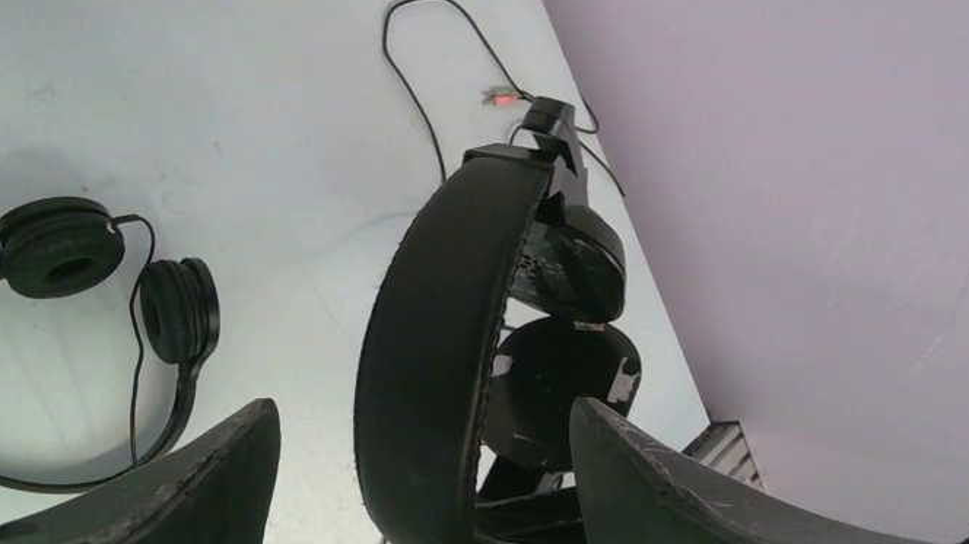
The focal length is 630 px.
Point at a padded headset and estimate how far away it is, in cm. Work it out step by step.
Position in the image: (54, 247)
Edge pixels: (0, 484), (101, 206)
Size in pixels = sqrt((101 - 0)^2 + (484 - 206)^2) = 296 px
Real size: about 17.4 cm
Distance = focal length * real size / size in pixels = 630 * 17.4 / 296 = 37.0 cm
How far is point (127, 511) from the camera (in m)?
0.080
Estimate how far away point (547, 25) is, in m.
0.766
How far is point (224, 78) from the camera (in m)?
0.504
